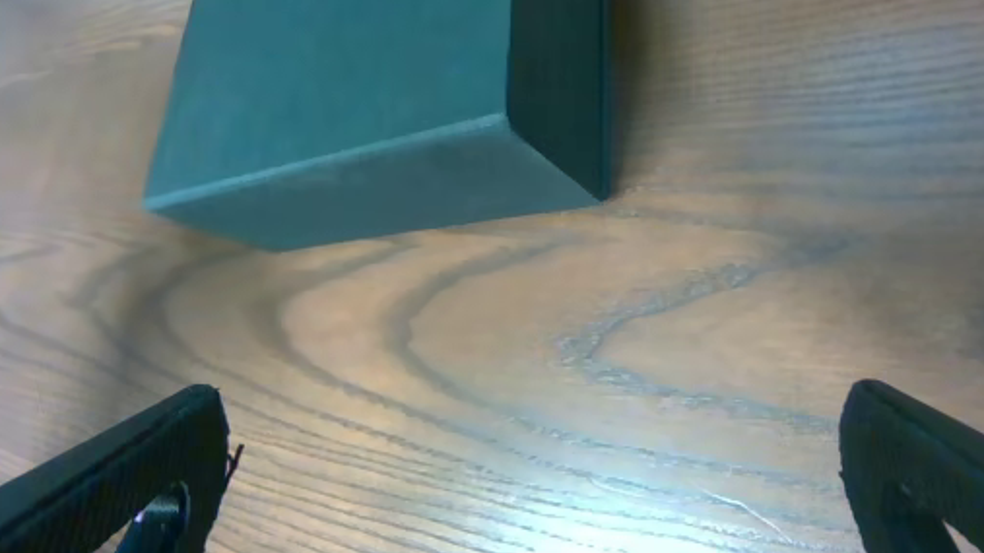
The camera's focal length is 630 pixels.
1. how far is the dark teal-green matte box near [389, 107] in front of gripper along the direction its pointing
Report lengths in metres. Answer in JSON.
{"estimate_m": 0.147}
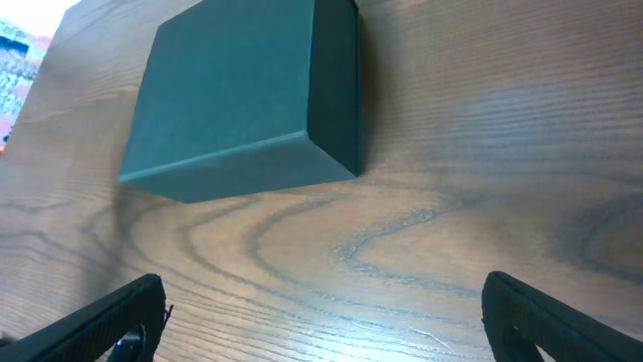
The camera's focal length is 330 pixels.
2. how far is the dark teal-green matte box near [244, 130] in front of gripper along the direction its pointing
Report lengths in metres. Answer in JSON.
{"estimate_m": 0.146}
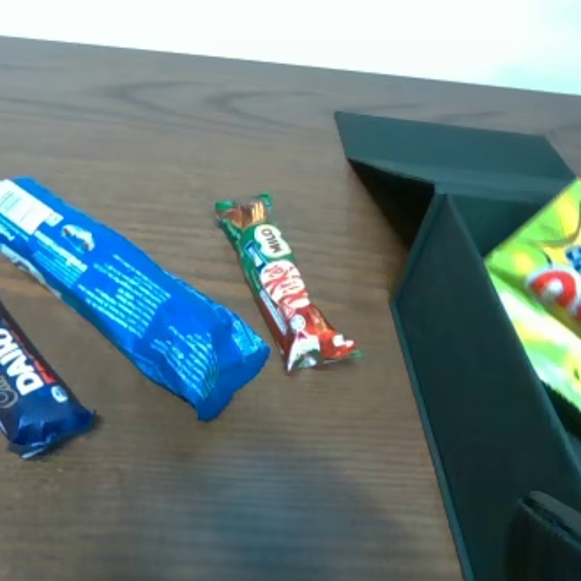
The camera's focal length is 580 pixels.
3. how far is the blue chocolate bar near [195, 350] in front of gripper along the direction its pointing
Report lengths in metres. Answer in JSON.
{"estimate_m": 0.152}
